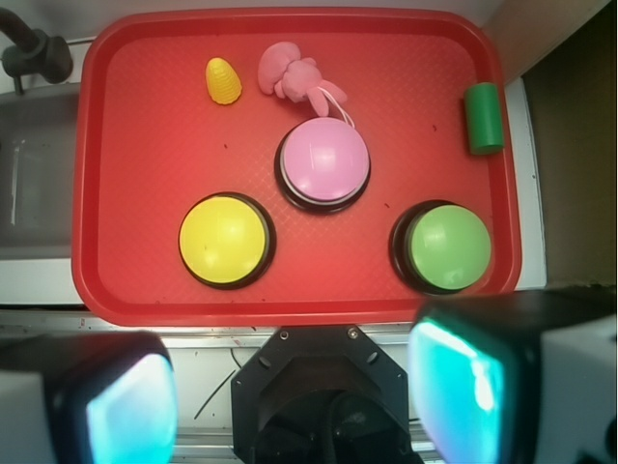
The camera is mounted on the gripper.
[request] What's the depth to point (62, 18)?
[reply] 0.298 meters.
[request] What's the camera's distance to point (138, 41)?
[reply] 0.308 meters.
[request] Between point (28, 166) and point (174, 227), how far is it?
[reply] I'd say 0.176 meters.
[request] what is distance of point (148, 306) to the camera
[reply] Somewhere near 0.288 meters.
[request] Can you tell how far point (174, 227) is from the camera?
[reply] That's 0.294 meters.
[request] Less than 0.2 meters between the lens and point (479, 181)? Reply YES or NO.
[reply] NO
